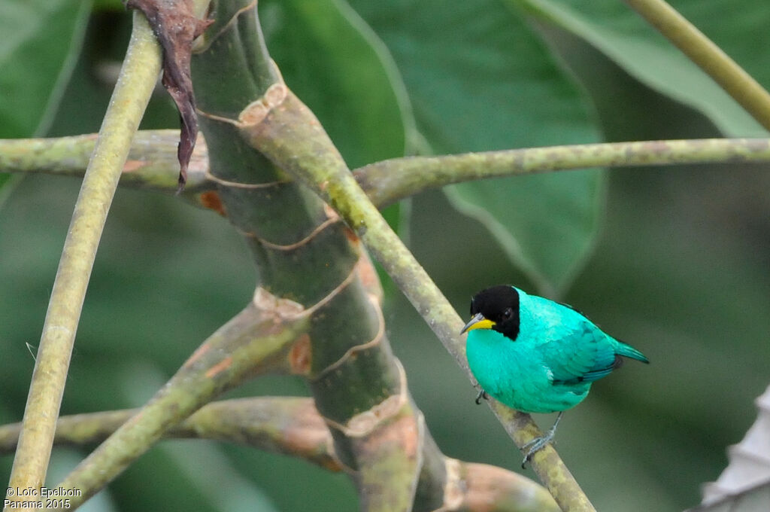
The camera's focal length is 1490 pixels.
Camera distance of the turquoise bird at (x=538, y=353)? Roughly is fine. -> Approx. 33in
